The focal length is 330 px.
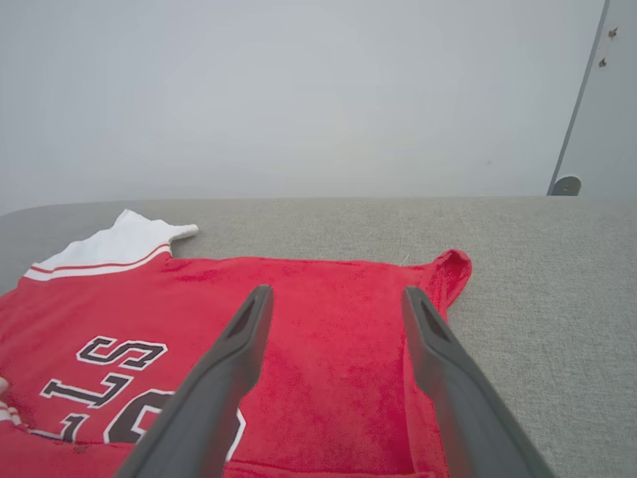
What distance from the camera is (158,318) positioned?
27.9 centimetres

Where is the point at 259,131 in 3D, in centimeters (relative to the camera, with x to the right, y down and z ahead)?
(-10.0, -18.6, 56.9)

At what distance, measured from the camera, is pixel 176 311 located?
28.1 centimetres

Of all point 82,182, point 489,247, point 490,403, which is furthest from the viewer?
point 82,182

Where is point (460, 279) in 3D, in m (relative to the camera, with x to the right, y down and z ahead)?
(0.108, 0.030, 0.244)

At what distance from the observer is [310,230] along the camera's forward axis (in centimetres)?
35.2

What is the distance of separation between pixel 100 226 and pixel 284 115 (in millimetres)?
315

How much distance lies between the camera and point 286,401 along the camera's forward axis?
0.20m

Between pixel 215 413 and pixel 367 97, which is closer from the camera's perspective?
pixel 215 413

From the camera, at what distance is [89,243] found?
0.39 m

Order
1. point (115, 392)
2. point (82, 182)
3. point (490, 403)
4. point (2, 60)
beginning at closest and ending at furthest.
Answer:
point (490, 403) < point (115, 392) < point (2, 60) < point (82, 182)

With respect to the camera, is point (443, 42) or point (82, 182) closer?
point (443, 42)

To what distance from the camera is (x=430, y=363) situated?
79mm

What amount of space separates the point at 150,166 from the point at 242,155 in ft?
0.66

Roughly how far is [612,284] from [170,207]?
1.610ft

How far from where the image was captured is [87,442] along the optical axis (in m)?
0.20

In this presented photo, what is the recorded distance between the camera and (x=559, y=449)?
165 mm

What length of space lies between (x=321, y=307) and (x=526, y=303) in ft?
0.51

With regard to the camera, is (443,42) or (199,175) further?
(199,175)

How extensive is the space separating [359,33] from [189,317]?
0.42 meters

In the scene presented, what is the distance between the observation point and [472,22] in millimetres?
409

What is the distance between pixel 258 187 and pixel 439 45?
384 mm

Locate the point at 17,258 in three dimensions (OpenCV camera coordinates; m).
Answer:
(-0.369, 0.024, 0.407)
